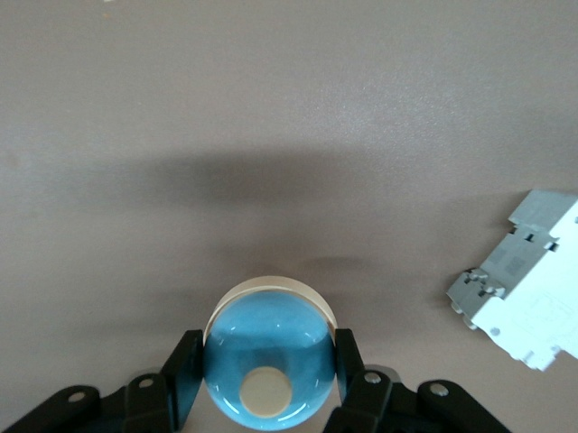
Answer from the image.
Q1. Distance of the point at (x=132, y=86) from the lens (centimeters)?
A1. 19.0 cm from the camera.

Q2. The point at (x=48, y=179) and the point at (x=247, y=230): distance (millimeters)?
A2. Around 121 mm.

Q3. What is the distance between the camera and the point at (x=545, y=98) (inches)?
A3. Around 6.8 in.

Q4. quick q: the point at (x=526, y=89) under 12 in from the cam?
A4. Yes

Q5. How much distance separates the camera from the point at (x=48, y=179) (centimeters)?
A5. Approximately 20.3 cm.

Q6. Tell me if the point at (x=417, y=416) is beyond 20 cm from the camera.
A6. No

